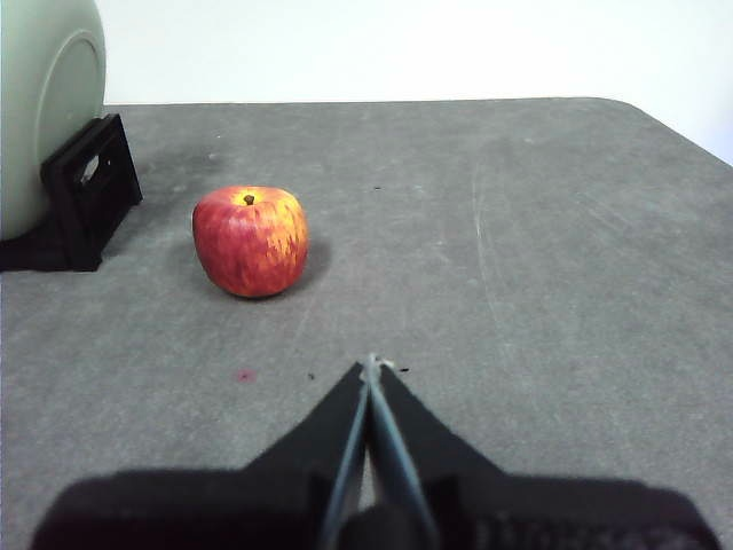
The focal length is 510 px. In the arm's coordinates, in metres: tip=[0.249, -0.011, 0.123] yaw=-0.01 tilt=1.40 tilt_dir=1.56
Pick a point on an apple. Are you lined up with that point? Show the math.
Apple: at (250, 229)
Going straight down, the gripper lands: below the image
Error right in the image ≈ -0.074 m
Error up in the image ≈ 0.179 m
Image right, in the arm's axes = (cos(yaw), sin(yaw)) = (cos(-0.01), sin(-0.01)) = (1.000, -0.010)
Image up, in the arm's axes = (-sin(yaw), cos(yaw)) = (0.010, 1.000)
Move = error right × image right + error up × image up = -0.074 × (1.000, -0.010) + 0.179 × (0.010, 1.000) = (-0.072, 0.180) m
New position = tip + move = (0.249, -0.011) + (-0.072, 0.180) = (0.177, 0.169) m
Distance to move = √((-0.072)² + 0.180²) = 0.194 m
Lined up (within 0.02 m)? 0.194 ≥ 0.02, so no
